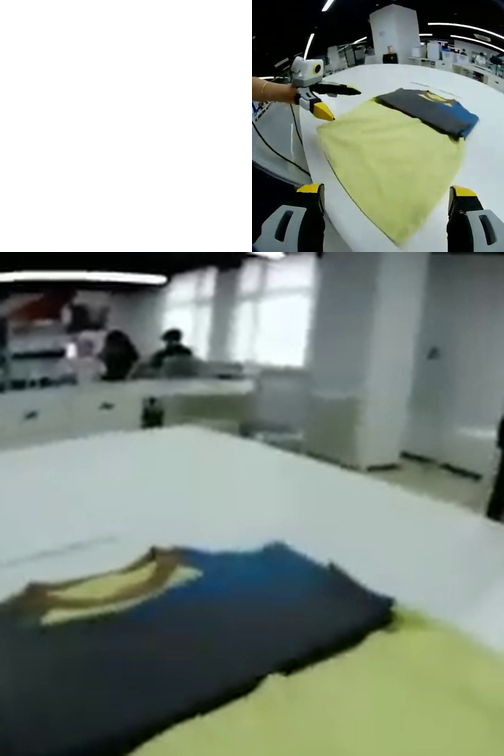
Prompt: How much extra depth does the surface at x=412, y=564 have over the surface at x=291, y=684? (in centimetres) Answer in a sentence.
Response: Along the optical axis, the surface at x=412, y=564 is offset behind the surface at x=291, y=684 by 18.9 centimetres.

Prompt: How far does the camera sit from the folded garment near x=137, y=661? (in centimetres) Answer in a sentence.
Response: The distance from the camera to the folded garment near x=137, y=661 is 26.9 centimetres.

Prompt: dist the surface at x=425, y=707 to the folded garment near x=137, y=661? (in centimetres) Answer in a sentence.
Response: A string stretched from the surface at x=425, y=707 to the folded garment near x=137, y=661 would measure 17.2 centimetres.

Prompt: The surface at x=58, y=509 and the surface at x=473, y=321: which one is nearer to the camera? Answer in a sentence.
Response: In this photo, of the surface at x=58, y=509 and the surface at x=473, y=321, the one closer to the camera is the surface at x=58, y=509.

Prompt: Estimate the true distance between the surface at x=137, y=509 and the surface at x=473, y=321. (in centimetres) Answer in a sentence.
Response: The real-world distance between the surface at x=137, y=509 and the surface at x=473, y=321 is approximately 450.0 centimetres.

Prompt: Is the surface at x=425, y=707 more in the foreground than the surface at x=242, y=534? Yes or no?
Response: Yes

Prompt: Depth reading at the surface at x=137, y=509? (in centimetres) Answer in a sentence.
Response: Relative to the camera, the surface at x=137, y=509 sits at a depth of 56.3 centimetres.

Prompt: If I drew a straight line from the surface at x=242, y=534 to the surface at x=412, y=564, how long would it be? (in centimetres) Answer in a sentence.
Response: distance from the surface at x=242, y=534 to the surface at x=412, y=564 is roughly 17.4 centimetres

